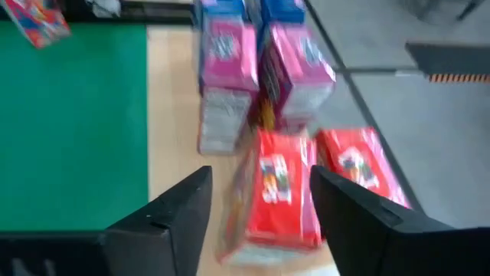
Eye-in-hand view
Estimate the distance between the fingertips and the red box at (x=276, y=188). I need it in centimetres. 4.2 centimetres
